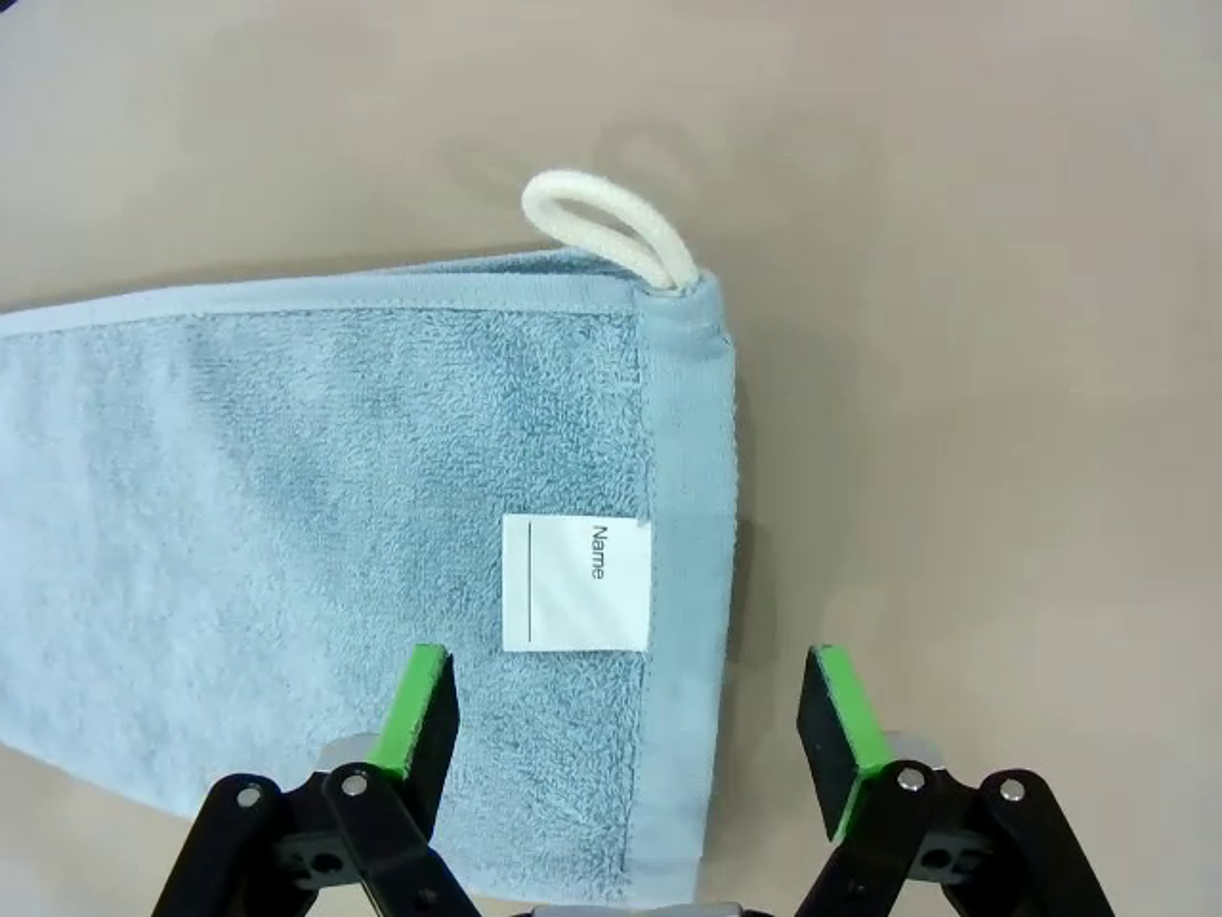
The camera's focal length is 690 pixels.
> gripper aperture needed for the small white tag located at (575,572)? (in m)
Close to 0.034 metres.
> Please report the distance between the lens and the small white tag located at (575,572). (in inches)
The depth is 6.1 inches.
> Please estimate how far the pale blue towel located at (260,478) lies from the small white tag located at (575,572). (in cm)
About 8.6 centimetres apart.
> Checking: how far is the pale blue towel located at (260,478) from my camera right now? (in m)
Somewhere near 0.164 metres.
